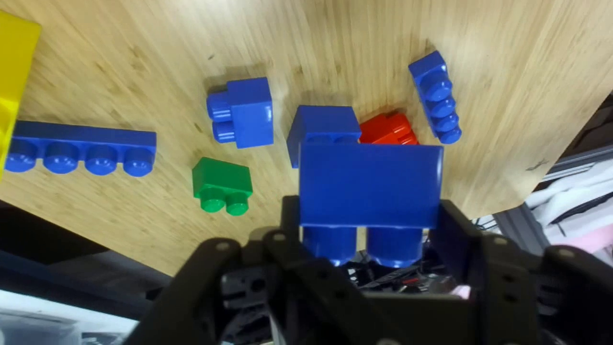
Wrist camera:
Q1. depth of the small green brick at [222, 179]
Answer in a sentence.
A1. The depth is 40.1 centimetres.

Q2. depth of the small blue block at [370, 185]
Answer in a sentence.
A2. The depth is 14.8 centimetres.

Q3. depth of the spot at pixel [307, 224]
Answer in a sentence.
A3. The depth is 15.0 centimetres.

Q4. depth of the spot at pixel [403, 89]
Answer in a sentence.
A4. The depth is 38.3 centimetres.

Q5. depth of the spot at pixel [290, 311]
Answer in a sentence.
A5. The depth is 10.6 centimetres.

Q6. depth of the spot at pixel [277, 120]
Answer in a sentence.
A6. The depth is 37.9 centimetres.

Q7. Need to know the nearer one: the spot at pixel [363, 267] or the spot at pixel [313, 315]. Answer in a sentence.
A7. The spot at pixel [313, 315] sits closer.

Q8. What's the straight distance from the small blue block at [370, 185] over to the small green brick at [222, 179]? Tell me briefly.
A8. Somewhere around 28.1 centimetres.

